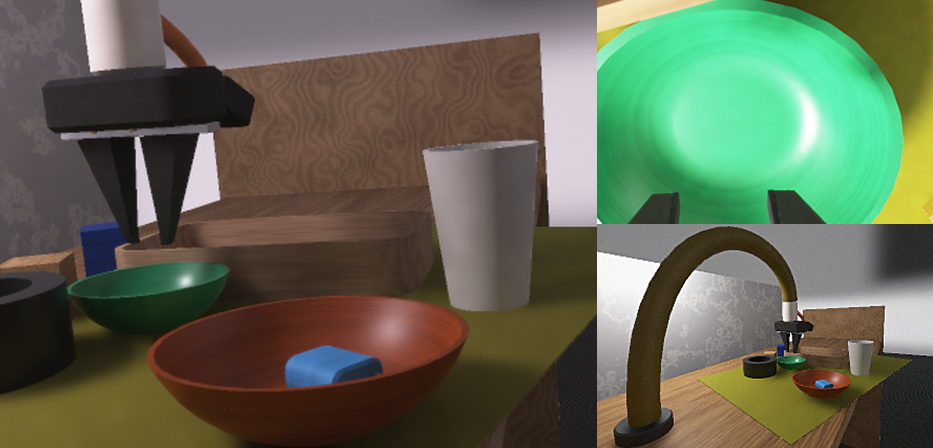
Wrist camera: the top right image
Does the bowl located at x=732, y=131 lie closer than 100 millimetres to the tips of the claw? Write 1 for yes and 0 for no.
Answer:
1
